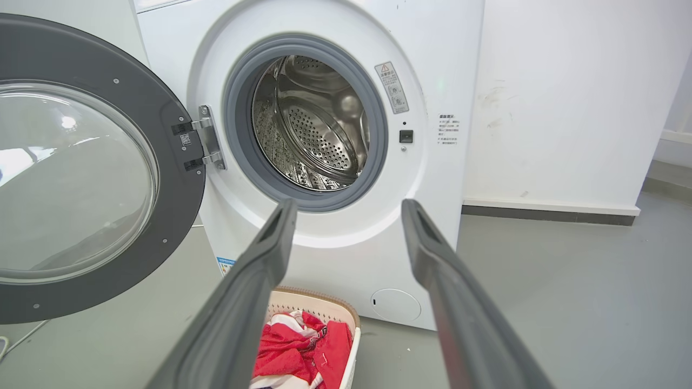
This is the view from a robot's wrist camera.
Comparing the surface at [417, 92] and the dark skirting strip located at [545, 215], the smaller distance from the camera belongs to the surface at [417, 92].
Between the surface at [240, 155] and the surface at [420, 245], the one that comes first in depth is the surface at [420, 245].
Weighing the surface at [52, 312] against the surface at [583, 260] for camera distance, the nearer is the surface at [52, 312].
